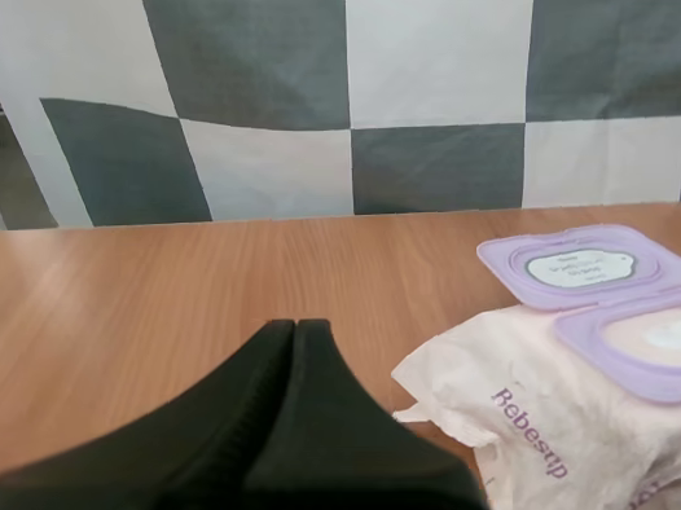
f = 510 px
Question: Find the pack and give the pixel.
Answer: (x=588, y=439)

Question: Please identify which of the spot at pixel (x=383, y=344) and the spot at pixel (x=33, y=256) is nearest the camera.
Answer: the spot at pixel (x=383, y=344)

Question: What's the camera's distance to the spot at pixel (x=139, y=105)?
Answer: roughly 428 mm

